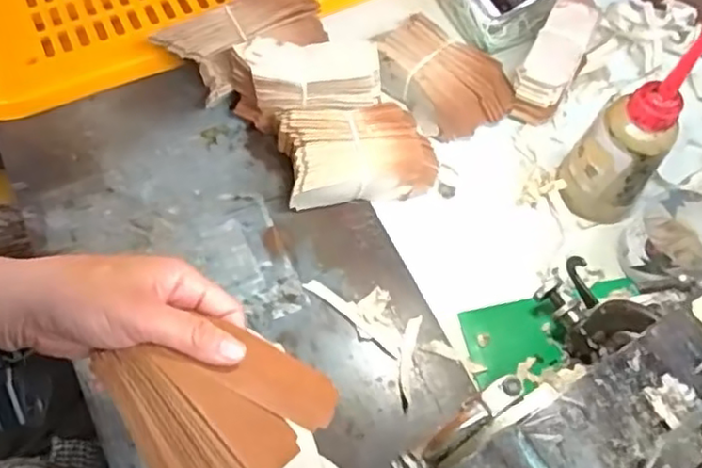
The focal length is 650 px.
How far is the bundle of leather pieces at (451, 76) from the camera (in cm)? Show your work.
Edge pixels: (400, 21), (493, 123)
Physical size ≈ 11.7 cm
Size in the image = √((493 − 400)² + (123 − 21)²) = 138 px
Depth = focal length × physical size / size in the image = 650 × 11.7 / 138 = 55.1 cm
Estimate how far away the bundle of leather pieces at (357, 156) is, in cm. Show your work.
Edge pixels: (289, 159), (431, 143)
Physical size ≈ 11.4 cm
Size in the image = √((431 − 289)² + (159 − 143)²) = 143 px
Depth = focal length × physical size / size in the image = 650 × 11.4 / 143 = 51.8 cm
